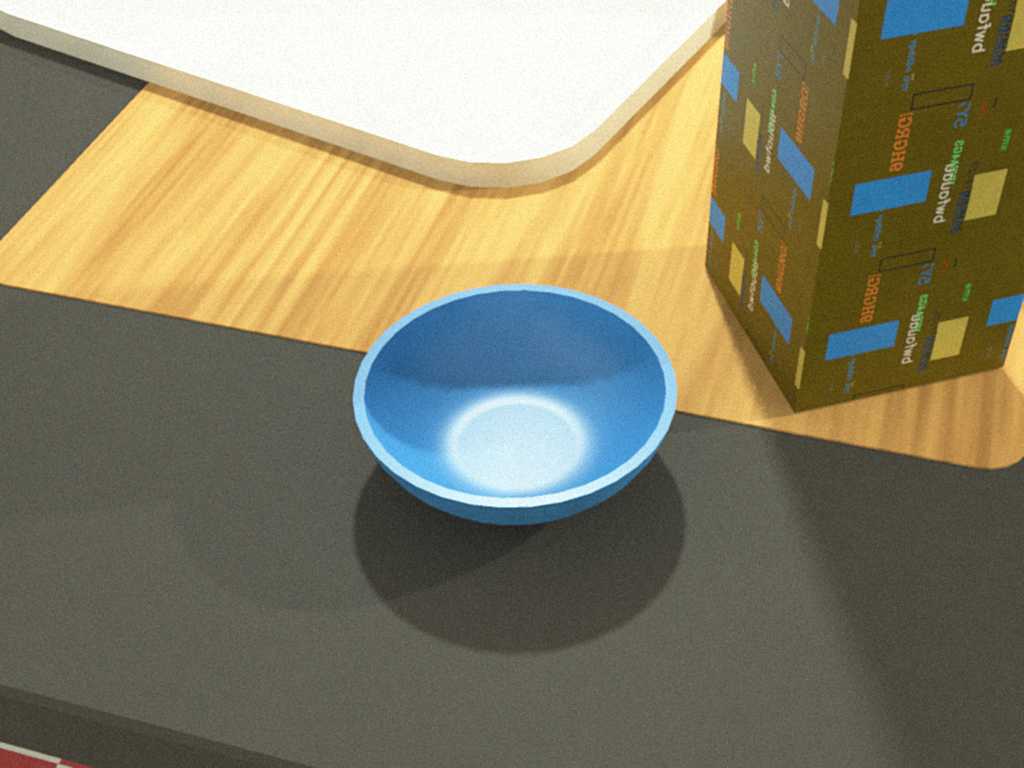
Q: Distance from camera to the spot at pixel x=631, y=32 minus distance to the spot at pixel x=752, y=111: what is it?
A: The spot at pixel x=631, y=32 is 17.9 cm farther back.
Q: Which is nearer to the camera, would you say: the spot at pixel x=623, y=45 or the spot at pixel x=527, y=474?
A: The spot at pixel x=527, y=474 is in front.
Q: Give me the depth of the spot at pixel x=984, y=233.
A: About 37.6 cm from the camera.
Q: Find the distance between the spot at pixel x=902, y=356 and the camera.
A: Maybe 40.2 cm.
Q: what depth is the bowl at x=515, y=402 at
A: Maybe 40.8 cm.
